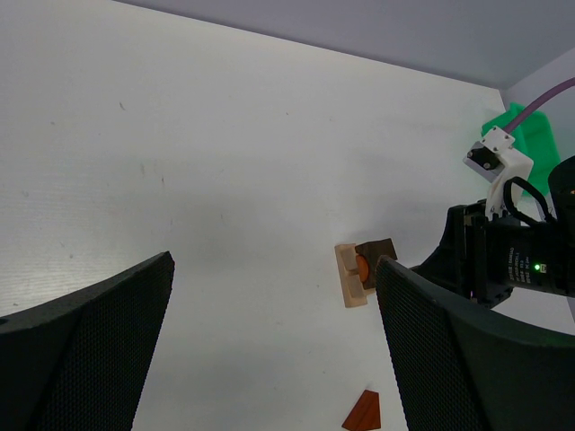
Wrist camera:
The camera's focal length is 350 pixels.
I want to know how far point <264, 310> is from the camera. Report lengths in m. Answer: 0.451
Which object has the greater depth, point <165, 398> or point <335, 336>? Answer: point <335, 336>
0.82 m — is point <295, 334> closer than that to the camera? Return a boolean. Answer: true
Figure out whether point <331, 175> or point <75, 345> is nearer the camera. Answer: point <75, 345>
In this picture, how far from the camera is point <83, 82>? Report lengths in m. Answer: 0.433
